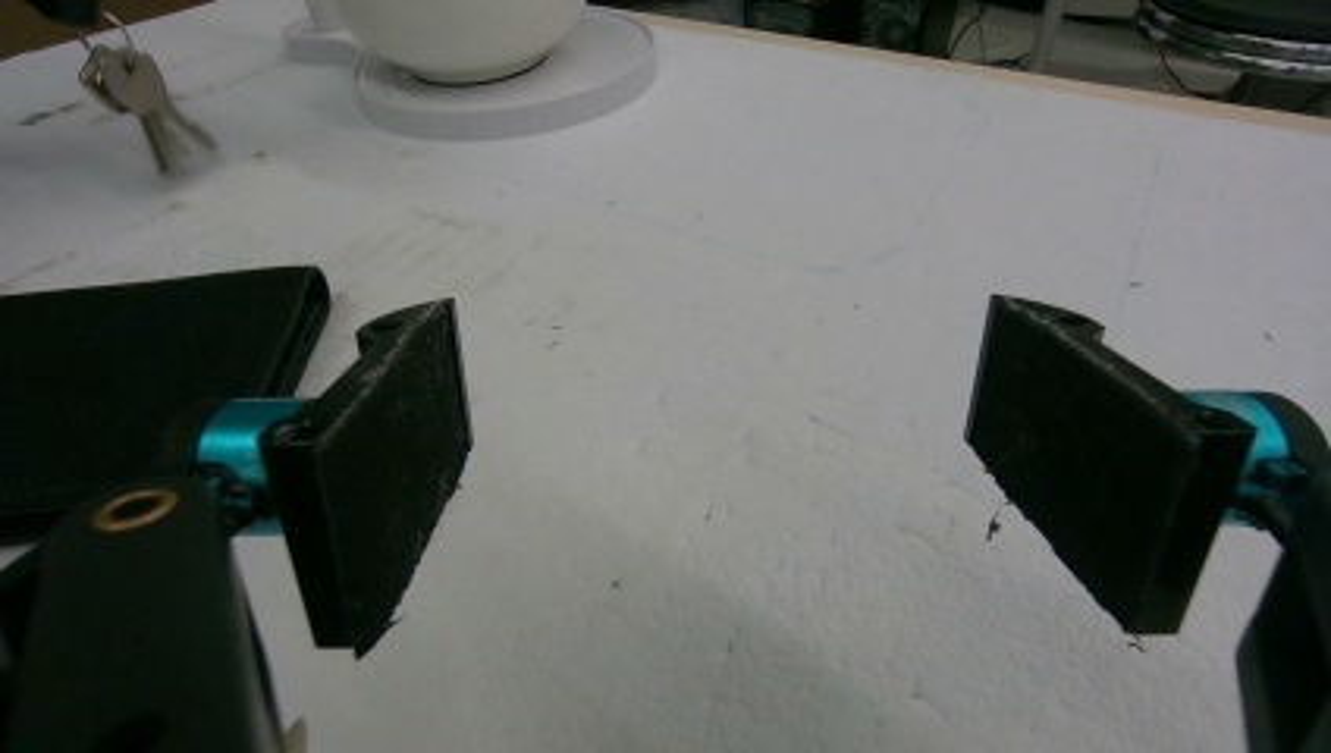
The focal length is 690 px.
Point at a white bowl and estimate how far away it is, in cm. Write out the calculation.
Pixel: (459, 39)
Endpoints: (359, 42), (557, 42)
Span in pixels = 557 - 359 = 198 px
Actual span ≈ 9.6 cm
Depth = focal length × actual span / span in pixels = 690 × 9.6 / 198 = 33.5 cm
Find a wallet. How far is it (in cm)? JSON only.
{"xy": [123, 352], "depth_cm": 19.6}
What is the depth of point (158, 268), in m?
0.26
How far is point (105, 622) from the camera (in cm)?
5.1
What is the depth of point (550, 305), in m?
0.23
